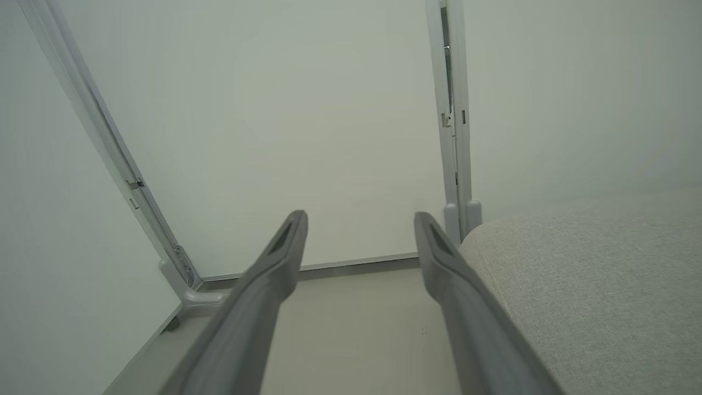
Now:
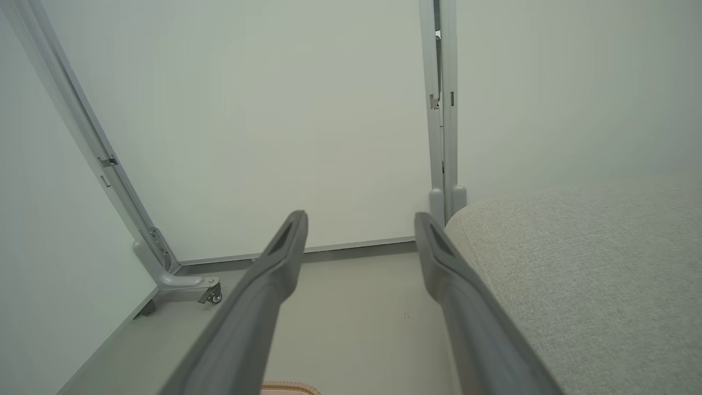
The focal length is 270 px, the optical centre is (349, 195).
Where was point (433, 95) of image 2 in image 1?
[444, 114]
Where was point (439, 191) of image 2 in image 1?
[453, 206]
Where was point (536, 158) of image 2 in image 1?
[551, 171]
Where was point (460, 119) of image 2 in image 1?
[473, 135]
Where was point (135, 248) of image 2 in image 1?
[161, 266]
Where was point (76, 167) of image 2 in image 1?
[107, 191]
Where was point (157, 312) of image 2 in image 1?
[181, 328]
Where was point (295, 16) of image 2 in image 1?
[309, 44]
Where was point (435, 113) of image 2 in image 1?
[447, 130]
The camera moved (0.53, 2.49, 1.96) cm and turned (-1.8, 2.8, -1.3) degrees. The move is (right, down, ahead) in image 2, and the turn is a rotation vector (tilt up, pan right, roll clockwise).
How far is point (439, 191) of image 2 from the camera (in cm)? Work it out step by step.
Match in image 1: (453, 206)
Lens distortion: small
With the camera's turn undone = (453, 206) rotated by (1.8, -2.8, 1.3) degrees = (438, 200)
Disparity in y = 200 - 191 = 9 px, too small to triangulate
Estimated depth ~ 78.4 cm
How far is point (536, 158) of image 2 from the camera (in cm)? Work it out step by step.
Match in image 1: (551, 171)
Lens distortion: small
With the camera's turn undone = (551, 171) rotated by (1.8, -2.8, 1.3) degrees = (532, 168)
Disparity in y = 168 - 158 = 10 px
Pixels from centre = 168 - 195 = -27 px
Depth = (focal length * move down - pixels from centre * move ahead) / disparity = (270 * 2.49 - (-27) * 1.96) / 10 = (672.3 - (-52.92)) / 10 = 725.22 / 10 = 72.5 cm
